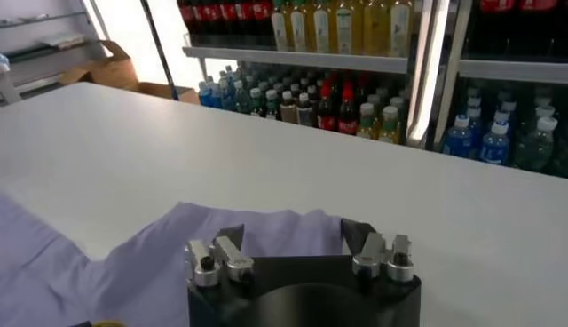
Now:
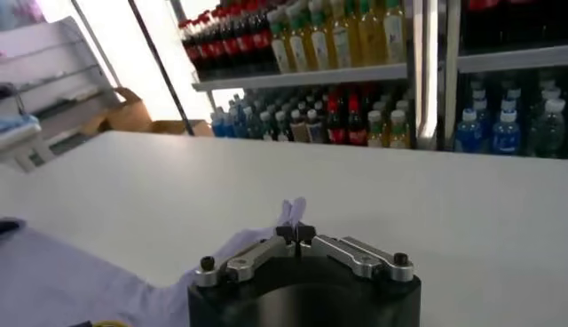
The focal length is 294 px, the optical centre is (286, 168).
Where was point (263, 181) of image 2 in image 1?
[236, 162]
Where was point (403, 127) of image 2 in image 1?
[394, 124]
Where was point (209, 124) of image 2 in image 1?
[196, 93]
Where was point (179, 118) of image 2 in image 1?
[166, 82]
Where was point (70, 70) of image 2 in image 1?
[54, 14]
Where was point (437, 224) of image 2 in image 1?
[416, 236]
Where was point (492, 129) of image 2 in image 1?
[481, 139]
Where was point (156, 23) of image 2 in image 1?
out of view
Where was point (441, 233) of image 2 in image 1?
[419, 247]
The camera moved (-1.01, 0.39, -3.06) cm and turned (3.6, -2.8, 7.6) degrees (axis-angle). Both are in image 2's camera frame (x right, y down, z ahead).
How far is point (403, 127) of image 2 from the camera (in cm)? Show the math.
In image 1: (394, 124)
Lens distortion: small
Without the rotation = (394, 124) rotated by (-3.6, 2.8, -7.6) degrees = (404, 127)
Parallax in x = 404 - 403 = 1 px, too small to triangulate
Depth ~ 86.6 cm
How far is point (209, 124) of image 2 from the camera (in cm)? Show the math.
In image 1: (196, 93)
Lens distortion: small
Without the rotation = (196, 93) rotated by (-3.6, 2.8, -7.6) degrees = (205, 124)
Parallax in x = 205 - 209 = -4 px, too small to triangulate
Depth ~ 234.9 cm
